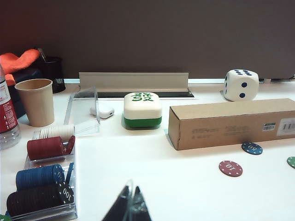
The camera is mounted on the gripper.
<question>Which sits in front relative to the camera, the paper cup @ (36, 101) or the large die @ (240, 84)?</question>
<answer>The paper cup sits closer.</answer>
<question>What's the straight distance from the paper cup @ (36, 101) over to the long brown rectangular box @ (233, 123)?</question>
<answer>408 mm or so.</answer>
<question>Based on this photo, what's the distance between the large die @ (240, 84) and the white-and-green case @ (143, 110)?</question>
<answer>Roughly 322 mm in a straight line.</answer>
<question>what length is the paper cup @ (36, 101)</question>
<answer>About 110 mm.</answer>
